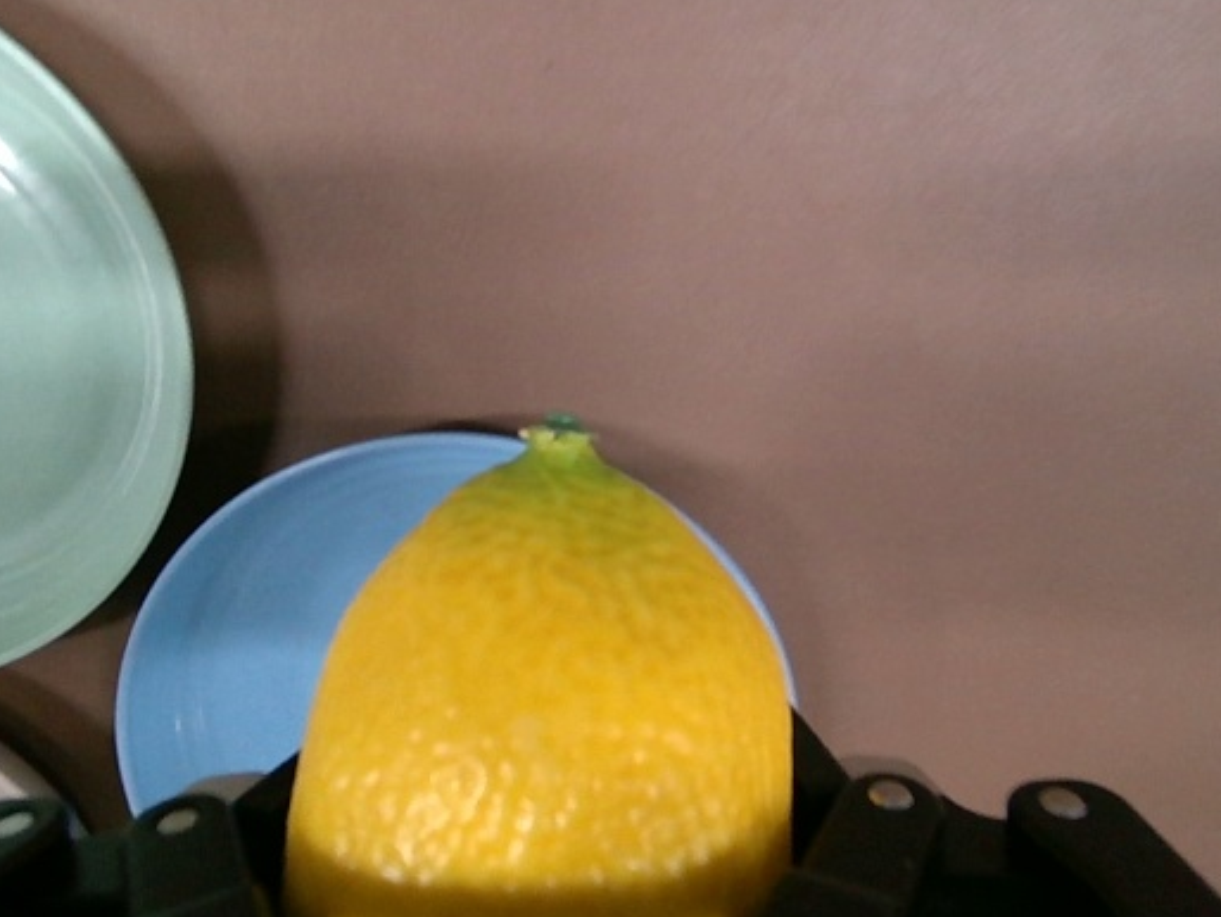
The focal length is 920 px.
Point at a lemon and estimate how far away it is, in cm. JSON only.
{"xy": [549, 732], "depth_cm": 9.0}
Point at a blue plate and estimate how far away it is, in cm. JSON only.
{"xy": [243, 609], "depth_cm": 26.8}
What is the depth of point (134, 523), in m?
0.251
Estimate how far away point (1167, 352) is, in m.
0.272
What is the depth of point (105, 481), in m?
0.258
